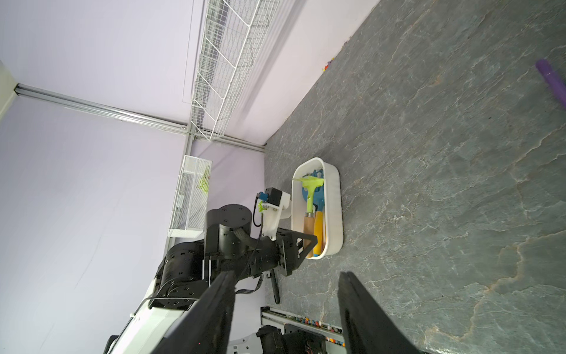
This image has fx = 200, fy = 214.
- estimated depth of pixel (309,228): 0.526 m
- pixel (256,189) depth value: 1.007 m
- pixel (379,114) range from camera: 0.451 m
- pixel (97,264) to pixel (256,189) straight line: 0.621 m
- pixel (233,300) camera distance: 0.098 m
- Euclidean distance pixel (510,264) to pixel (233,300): 0.348 m
